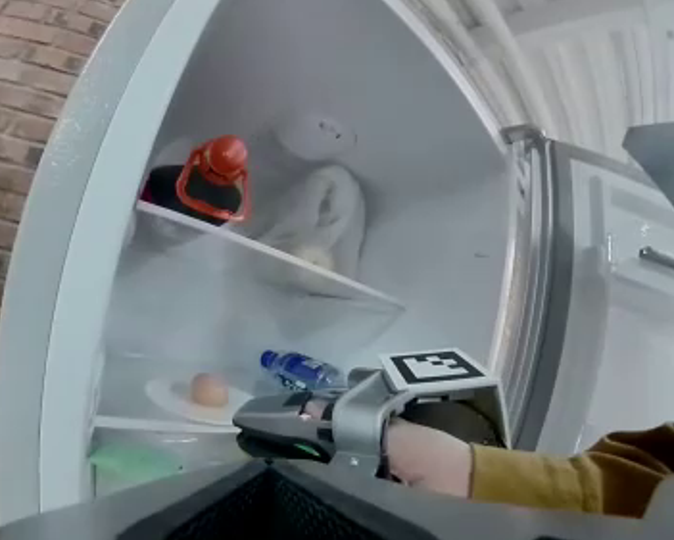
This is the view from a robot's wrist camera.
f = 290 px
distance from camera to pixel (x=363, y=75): 313 mm
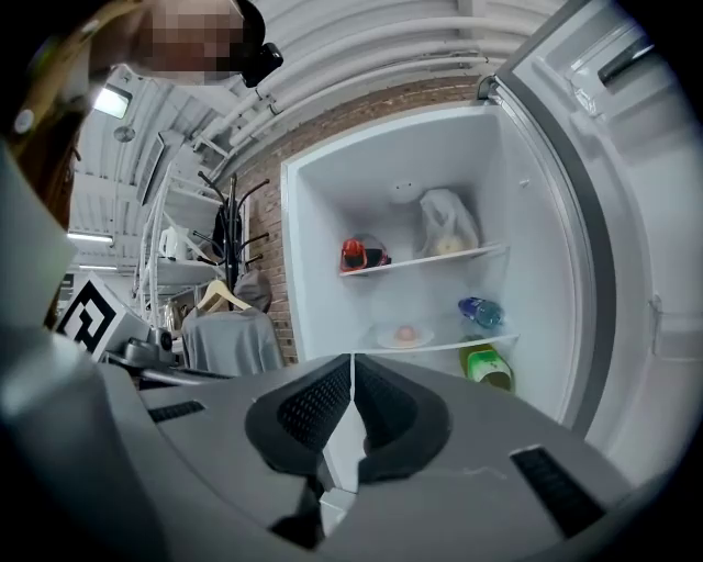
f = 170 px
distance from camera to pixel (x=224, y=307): 558 mm
